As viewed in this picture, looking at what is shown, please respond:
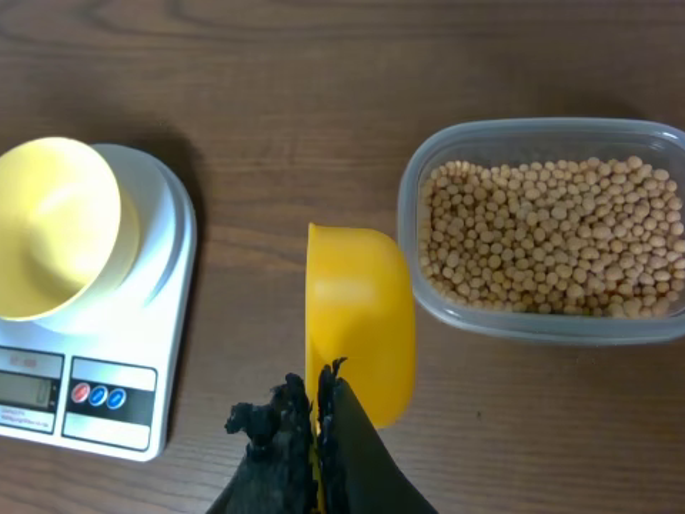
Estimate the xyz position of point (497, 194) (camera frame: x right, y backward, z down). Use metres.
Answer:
(0.090, -0.282, -0.037)

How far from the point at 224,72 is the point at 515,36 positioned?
233 millimetres

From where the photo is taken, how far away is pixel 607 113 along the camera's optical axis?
0.341 meters

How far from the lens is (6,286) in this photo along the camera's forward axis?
0.931 feet

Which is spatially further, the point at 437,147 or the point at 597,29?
the point at 597,29

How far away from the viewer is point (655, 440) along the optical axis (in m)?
0.287

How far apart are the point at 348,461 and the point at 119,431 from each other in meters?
0.294

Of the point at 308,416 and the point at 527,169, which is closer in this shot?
the point at 308,416

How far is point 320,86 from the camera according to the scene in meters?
0.370

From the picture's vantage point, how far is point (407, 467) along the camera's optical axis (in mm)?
294

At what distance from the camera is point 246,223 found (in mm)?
346

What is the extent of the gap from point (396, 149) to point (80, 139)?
27.0cm

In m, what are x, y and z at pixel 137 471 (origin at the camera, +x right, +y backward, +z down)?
(-0.142, -0.307, 0.149)

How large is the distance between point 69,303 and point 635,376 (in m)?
0.341

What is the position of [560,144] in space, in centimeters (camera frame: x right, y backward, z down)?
(12.3, -27.4, -6.4)

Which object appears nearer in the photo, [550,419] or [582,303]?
[582,303]

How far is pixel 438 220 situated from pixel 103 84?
1.058 feet

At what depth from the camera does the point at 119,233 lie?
26.3cm

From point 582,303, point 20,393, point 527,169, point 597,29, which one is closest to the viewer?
point 582,303

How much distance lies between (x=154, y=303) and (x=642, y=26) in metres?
0.405

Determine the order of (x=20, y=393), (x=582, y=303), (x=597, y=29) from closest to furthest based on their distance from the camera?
(x=582, y=303) → (x=20, y=393) → (x=597, y=29)

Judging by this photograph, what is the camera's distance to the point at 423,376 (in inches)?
12.09

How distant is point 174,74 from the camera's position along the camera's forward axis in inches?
15.27
